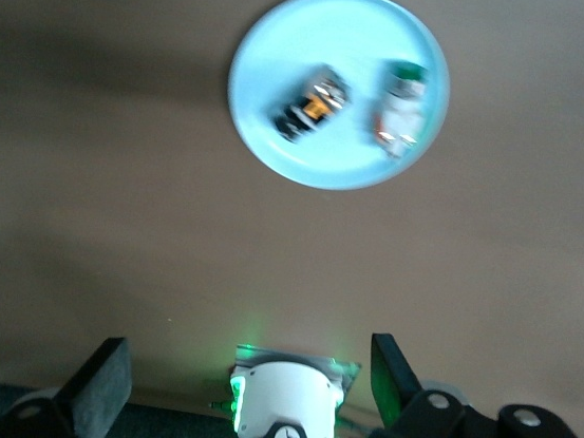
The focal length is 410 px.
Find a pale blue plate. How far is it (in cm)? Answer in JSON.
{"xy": [356, 32], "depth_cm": 33.6}
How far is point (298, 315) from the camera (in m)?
0.573
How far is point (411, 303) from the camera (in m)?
0.539
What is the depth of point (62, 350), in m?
0.685
